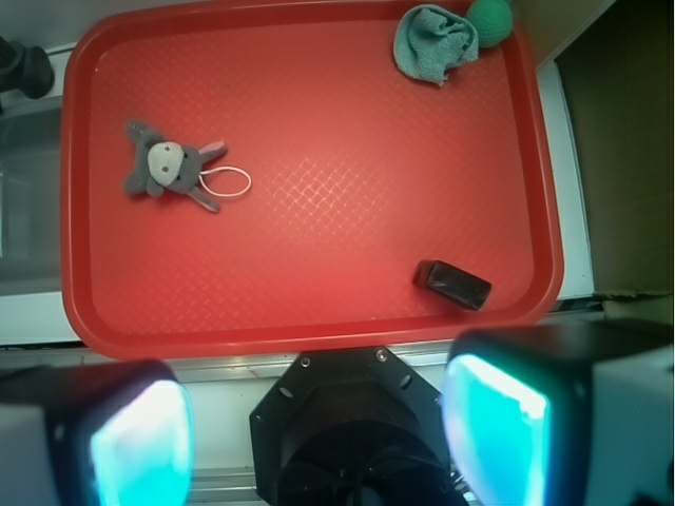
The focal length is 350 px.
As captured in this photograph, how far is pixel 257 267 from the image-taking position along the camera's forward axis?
0.950 feet

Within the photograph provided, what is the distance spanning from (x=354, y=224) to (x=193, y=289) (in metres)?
0.14

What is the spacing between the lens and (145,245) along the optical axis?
28.7cm

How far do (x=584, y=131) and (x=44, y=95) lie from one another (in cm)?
49.5

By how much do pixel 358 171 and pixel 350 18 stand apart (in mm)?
144

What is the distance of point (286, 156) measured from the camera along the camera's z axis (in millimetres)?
296

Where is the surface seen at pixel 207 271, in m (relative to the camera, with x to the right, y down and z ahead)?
(-0.094, 0.011, 0.288)

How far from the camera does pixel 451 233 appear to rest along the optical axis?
0.974 ft

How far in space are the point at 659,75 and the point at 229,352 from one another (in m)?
0.38

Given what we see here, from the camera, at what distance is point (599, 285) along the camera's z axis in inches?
11.73

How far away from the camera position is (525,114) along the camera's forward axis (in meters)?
0.30

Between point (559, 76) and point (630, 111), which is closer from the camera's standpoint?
point (630, 111)

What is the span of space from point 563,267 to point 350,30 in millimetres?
279

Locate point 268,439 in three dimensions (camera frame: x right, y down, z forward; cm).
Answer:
(-3.8, 13.1, 24.7)

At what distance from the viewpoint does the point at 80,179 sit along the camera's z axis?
28.4 cm

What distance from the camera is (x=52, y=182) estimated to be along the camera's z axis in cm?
29.0

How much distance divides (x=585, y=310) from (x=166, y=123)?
410 mm

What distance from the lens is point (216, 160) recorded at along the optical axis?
0.29 meters

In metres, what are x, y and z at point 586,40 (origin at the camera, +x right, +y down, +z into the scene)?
(0.230, -0.188, 0.270)
